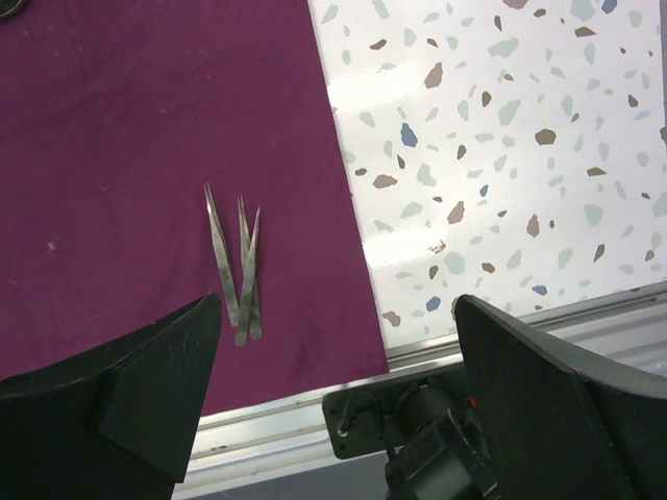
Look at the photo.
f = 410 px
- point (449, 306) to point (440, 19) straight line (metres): 0.250
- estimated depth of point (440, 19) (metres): 0.333
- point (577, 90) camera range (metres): 0.352
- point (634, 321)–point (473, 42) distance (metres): 0.308
